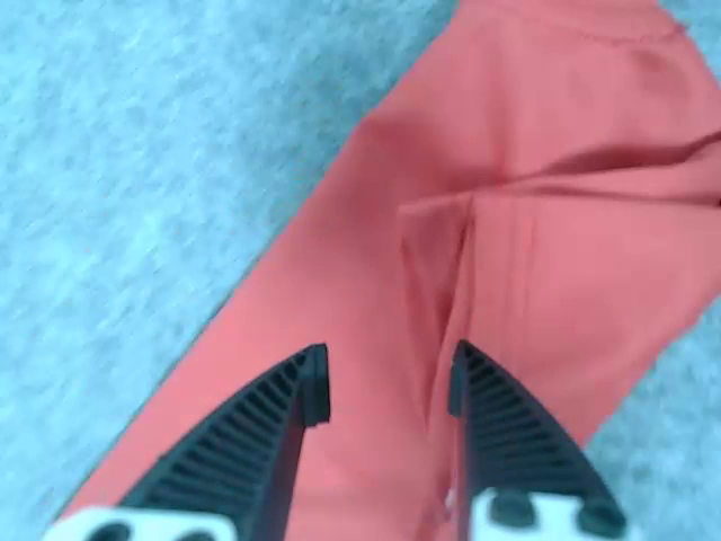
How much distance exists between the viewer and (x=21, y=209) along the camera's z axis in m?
0.22

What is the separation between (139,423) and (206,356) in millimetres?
42

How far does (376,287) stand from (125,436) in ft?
0.41

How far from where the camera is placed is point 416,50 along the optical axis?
0.19m

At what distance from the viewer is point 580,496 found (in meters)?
0.08

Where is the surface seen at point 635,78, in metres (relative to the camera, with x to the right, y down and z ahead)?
(0.089, -0.062, 0.163)

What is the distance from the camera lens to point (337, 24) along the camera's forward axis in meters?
0.20

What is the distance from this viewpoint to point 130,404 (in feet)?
0.70

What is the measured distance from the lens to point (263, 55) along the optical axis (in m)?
0.20

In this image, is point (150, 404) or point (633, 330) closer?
point (633, 330)

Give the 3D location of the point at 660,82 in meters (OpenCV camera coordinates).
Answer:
(0.096, -0.060, 0.162)

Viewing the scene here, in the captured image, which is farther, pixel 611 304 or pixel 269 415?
pixel 611 304

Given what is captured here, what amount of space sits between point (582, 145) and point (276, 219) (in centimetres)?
11.3

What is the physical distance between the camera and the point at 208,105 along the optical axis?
0.673 ft

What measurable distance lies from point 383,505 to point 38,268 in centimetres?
17.5

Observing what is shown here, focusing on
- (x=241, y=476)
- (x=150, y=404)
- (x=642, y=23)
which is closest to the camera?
(x=241, y=476)

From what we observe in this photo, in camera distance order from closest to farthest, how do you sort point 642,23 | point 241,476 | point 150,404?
1. point 241,476
2. point 642,23
3. point 150,404

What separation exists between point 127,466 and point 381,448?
108 millimetres

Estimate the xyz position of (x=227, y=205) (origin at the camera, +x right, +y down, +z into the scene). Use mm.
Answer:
(-53, -26, 205)

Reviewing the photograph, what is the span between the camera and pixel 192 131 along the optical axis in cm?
20.7

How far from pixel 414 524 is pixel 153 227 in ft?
0.52

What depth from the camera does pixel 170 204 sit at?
20.9cm

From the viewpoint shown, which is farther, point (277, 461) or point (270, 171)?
point (270, 171)
